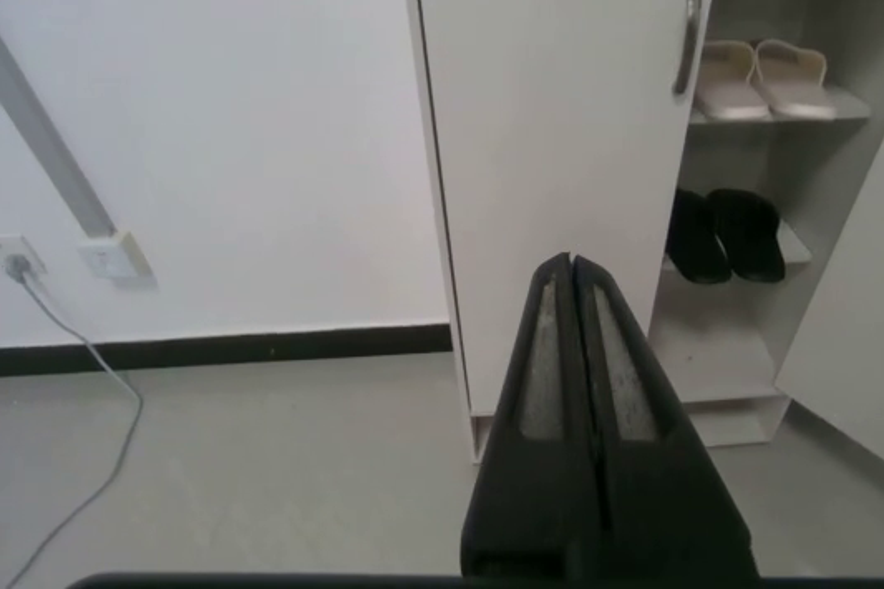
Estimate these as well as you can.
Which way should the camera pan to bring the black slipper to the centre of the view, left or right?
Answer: Right
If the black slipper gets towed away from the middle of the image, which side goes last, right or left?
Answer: Left
